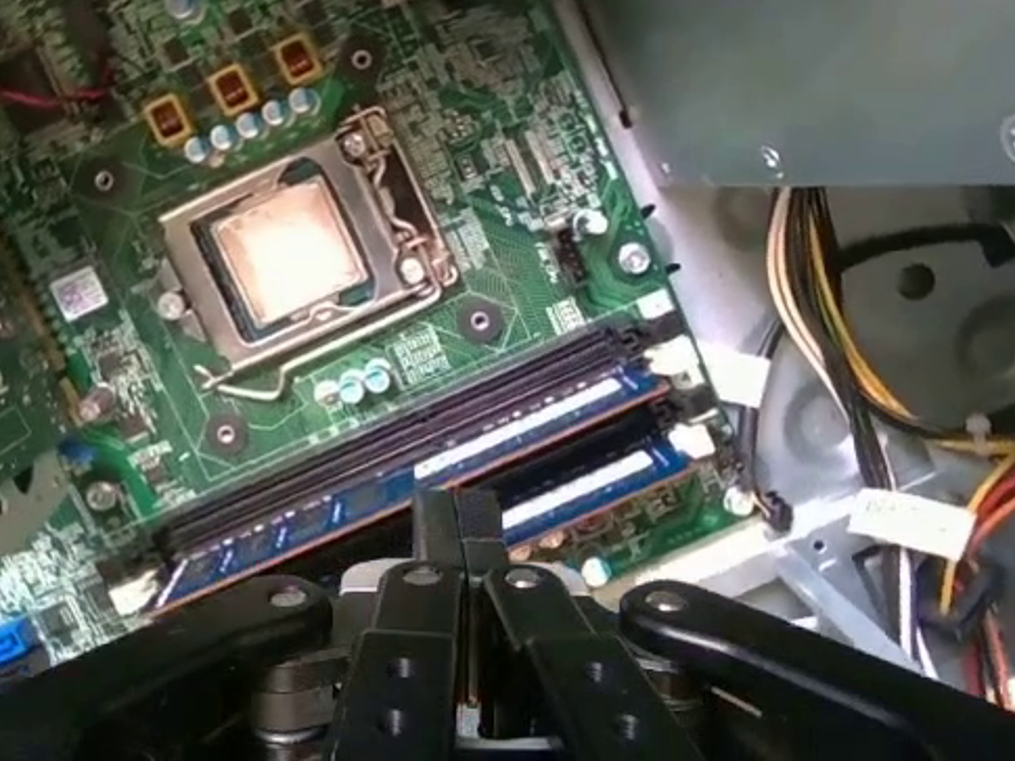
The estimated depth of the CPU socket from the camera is 21.4 centimetres.
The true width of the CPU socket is 6.8 centimetres.
